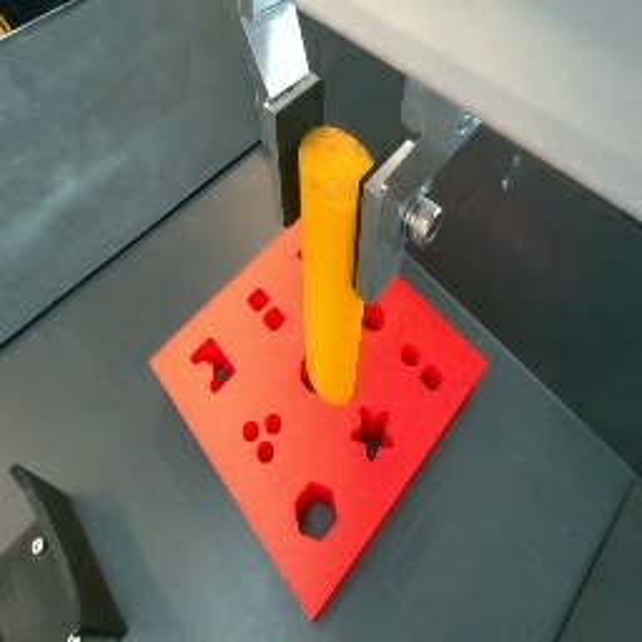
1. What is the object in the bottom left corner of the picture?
It is a dark, curved piece with small metal screws in it.
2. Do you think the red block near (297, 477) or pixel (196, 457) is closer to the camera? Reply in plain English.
That's the red block near (297, 477).
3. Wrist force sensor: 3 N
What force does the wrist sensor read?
The wrist force sensor reads 3 N.
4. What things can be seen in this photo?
A yellow peg, a red board with shaped holes, metal gripper fingers, a dark curved part and grey panels are in view.
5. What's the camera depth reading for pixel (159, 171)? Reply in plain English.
About 50.7 cm.
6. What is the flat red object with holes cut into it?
A board with shaped holes
